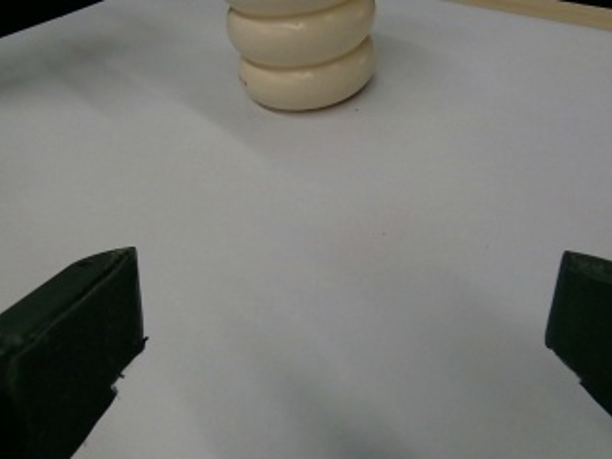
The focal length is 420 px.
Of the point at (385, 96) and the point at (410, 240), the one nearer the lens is the point at (410, 240).
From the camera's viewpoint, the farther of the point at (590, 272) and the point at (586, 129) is the point at (586, 129).
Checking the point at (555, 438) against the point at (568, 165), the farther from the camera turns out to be the point at (568, 165).
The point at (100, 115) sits 336 millimetres from the camera.
